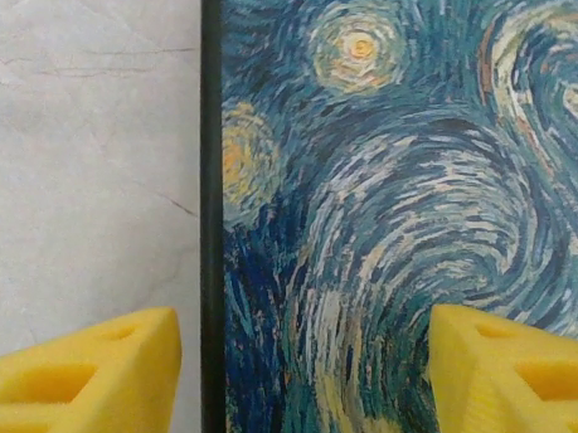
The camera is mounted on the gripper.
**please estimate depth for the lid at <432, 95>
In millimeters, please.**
107 mm

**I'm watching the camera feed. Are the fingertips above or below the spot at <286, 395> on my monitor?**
above

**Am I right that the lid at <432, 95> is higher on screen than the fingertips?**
yes

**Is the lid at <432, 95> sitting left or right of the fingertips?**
right

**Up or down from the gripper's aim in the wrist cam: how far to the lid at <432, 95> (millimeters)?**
up by 35 mm

